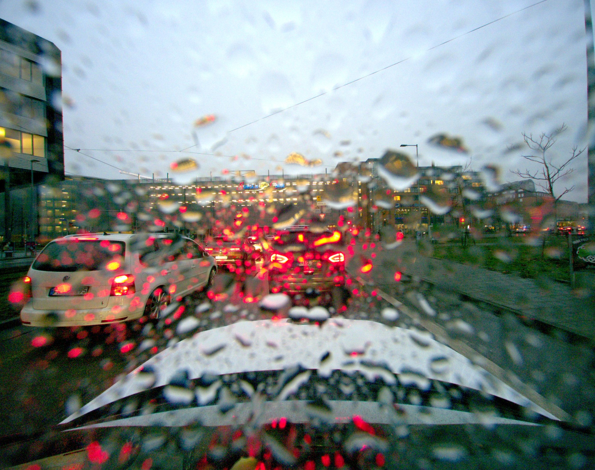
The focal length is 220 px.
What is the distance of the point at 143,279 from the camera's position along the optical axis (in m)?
3.69

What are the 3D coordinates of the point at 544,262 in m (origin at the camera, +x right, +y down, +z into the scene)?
(8.77, 1.01, 8.05)

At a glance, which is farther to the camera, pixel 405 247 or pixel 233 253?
pixel 405 247

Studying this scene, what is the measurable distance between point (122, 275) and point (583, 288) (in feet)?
30.9

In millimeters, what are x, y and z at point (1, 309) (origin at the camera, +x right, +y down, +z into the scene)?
(-5960, 1488, 4420)

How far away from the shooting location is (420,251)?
13.8 m

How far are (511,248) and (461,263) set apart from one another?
7.96m

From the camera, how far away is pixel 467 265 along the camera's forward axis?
8.37m

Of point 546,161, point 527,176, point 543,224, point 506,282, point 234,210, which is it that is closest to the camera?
point 506,282

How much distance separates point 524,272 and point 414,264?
3.50 m

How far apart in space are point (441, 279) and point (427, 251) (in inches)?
326

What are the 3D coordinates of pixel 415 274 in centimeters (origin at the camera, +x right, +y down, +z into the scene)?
(392, 140, 766)

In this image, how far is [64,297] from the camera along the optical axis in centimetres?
325

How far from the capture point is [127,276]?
11.5 feet

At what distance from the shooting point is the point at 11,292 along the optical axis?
591cm

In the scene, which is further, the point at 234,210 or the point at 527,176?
the point at 234,210

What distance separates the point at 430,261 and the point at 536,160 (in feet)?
17.9

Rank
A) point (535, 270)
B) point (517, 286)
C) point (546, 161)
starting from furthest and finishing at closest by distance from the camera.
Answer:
point (546, 161)
point (535, 270)
point (517, 286)

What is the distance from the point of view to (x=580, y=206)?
195 inches

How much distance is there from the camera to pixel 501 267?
762 cm

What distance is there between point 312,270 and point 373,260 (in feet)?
25.3

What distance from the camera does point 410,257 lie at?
11831 mm
